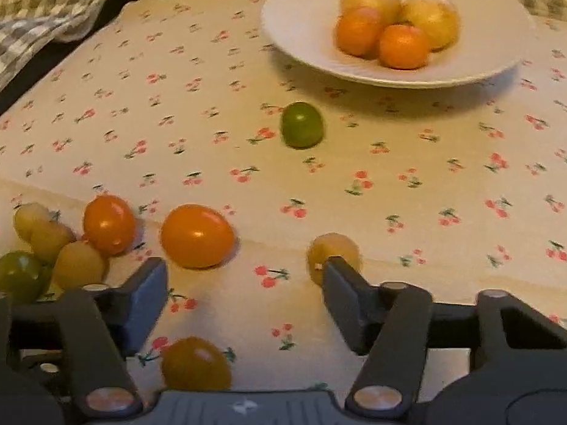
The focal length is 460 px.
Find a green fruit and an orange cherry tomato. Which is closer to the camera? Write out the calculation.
Green fruit: at (302, 125), depth ≈ 27.8 cm
Orange cherry tomato: at (197, 238), depth ≈ 22.1 cm
Compare the depths: 22.1 < 27.8
Closer to the camera: orange cherry tomato
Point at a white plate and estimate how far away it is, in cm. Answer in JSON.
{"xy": [299, 15], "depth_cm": 35.8}
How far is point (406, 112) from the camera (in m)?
0.30
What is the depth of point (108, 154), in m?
0.32
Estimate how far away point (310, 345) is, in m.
0.19
